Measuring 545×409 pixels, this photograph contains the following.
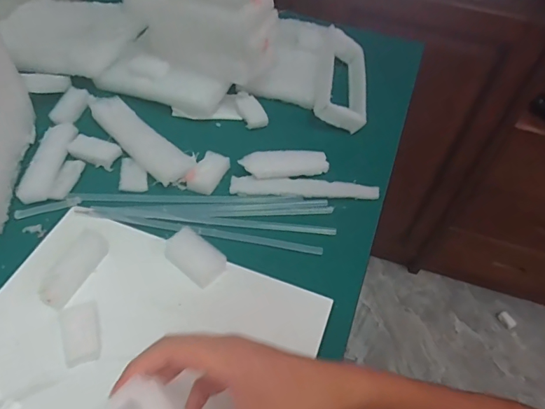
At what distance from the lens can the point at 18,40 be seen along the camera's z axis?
0.626m

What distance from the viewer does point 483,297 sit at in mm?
1297

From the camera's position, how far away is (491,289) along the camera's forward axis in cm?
128.9

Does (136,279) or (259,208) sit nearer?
(136,279)

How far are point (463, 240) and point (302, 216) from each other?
863 mm

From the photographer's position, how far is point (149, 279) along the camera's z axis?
0.428m

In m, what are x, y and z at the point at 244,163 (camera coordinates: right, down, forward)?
(-0.033, -0.049, 0.515)

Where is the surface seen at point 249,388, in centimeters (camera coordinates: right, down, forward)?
(-1.4, 11.6, 27.3)

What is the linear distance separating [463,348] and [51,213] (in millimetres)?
1137

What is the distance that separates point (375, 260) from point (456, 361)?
0.360m

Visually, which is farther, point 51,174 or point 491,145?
point 491,145

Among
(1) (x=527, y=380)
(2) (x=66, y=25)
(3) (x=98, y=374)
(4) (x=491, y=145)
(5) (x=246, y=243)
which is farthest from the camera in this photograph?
(1) (x=527, y=380)

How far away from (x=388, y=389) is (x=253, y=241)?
216 mm

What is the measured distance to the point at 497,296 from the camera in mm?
1284

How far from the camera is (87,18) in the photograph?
2.226 feet

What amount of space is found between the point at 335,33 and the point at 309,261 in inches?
15.33

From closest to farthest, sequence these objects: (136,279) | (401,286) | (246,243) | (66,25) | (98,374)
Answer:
(98,374), (136,279), (246,243), (66,25), (401,286)

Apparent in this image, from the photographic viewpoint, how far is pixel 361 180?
543 mm

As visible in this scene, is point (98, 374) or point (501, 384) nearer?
point (98, 374)

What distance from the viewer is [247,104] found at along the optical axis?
591 mm

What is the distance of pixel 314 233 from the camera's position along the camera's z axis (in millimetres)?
485

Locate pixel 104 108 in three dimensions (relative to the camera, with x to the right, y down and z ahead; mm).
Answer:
(-217, -123, 560)

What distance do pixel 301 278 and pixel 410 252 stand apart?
949mm
